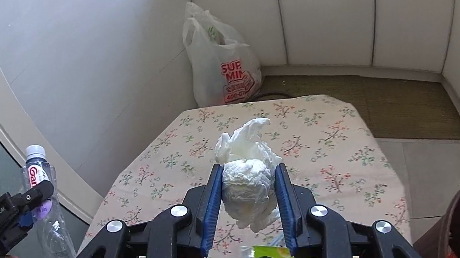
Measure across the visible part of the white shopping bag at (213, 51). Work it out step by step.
True size ≈ 25.5 cm
Edges: (188, 57), (248, 45)
Apparent size = √((248 - 188)² + (57 - 45)²) = 61 px
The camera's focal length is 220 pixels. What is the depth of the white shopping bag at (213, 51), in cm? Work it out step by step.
Distance = focal length × true size / apparent size = 220 × 25.5 / 61 = 92.0 cm
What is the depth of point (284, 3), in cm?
80.2
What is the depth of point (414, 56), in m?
0.761
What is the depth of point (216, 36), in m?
0.844
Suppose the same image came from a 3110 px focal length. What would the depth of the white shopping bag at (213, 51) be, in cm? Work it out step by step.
Distance = focal length × true size / apparent size = 3110 × 25.5 / 61 = 1300.1 cm
